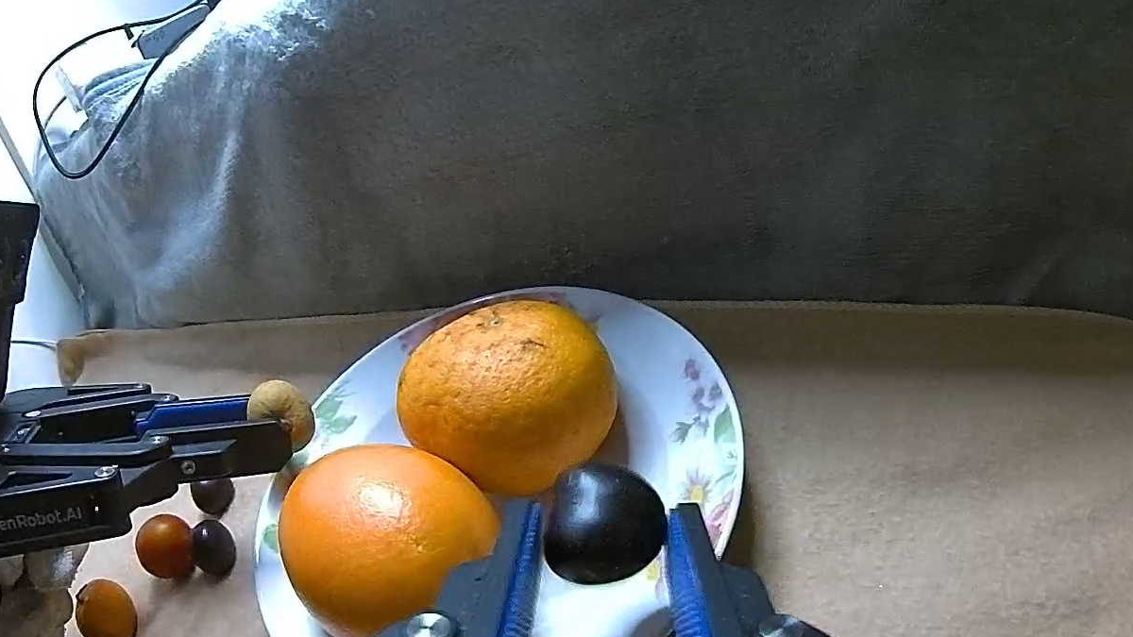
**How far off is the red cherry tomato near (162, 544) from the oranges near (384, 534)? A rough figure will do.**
173 mm

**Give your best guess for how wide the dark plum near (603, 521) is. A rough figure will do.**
26 mm

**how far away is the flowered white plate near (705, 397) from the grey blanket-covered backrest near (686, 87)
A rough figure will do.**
102 mm

